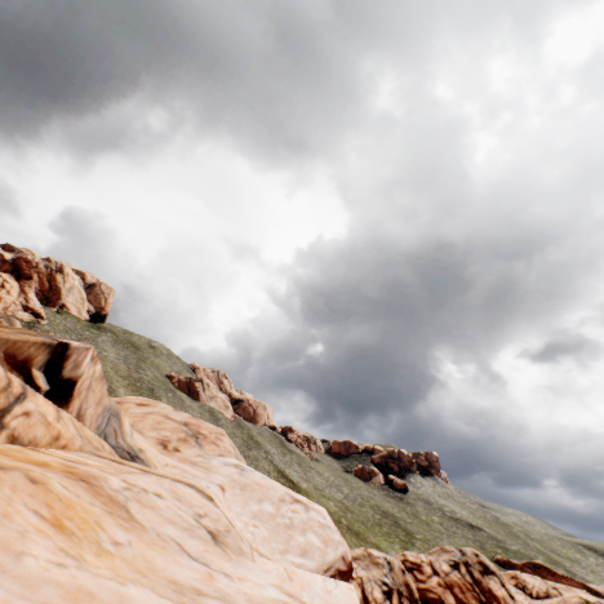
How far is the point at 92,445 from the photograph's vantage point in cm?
1027

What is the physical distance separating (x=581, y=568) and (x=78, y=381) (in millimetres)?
100240

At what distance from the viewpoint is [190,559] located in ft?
19.7

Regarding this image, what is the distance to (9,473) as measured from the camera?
17.6ft

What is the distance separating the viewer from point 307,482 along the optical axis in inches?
2918

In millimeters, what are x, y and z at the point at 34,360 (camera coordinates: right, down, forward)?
(-7151, 1621, 10881)

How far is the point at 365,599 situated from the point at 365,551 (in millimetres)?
6034

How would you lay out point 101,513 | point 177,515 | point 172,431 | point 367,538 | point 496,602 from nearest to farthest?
point 101,513 → point 177,515 → point 172,431 → point 496,602 → point 367,538

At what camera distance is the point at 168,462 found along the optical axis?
758 inches

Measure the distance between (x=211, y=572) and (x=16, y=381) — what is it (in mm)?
5493

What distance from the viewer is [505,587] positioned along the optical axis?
47585 millimetres

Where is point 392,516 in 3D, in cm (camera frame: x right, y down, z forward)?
(1658, 3958, 7421)

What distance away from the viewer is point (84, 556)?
462cm

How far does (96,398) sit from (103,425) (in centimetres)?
126

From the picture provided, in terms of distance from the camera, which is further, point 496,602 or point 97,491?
point 496,602

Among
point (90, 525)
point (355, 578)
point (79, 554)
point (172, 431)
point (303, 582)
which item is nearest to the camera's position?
point (79, 554)

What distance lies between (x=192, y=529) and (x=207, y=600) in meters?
2.30

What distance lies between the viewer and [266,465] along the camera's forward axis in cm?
7327

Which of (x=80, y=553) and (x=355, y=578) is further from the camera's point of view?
(x=355, y=578)

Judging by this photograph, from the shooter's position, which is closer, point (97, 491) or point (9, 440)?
point (97, 491)

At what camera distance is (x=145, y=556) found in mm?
5361

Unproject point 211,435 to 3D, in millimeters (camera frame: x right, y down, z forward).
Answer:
(-5639, 8391, 25204)

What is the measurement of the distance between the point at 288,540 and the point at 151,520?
44.4ft
